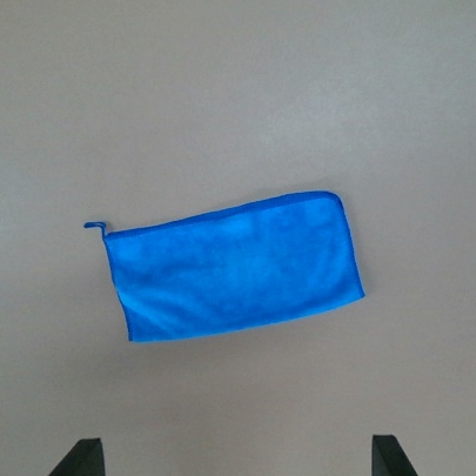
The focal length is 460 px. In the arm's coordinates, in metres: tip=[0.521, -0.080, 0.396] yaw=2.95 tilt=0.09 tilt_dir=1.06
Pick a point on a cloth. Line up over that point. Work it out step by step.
Cloth: at (269, 260)
Where the gripper would land: (265, 261)
Error right in the picture ~ 0.005 m
Error up in the picture ~ 0.001 m
Picture right, in the arm's axes = (cos(yaw), sin(yaw)) = (cos(2.95), sin(2.95)) = (-0.982, 0.190)
Picture up, in the arm's axes = (-sin(yaw), cos(yaw)) = (-0.190, -0.982)
Move = error right * picture right + error up * picture up = 0.005 * (-0.982, 0.190) + 0.001 * (-0.190, -0.982) = (-0.005, 0.000) m
Target = tip + move = (0.521, -0.080) + (-0.005, 0.000) = (0.516, -0.080) m
Distance to move = sqrt((-0.005)**2 + 0.000**2) = 0.005 m
Lined up before the move (within 0.02 m)? 0.005 < 0.02, so yes
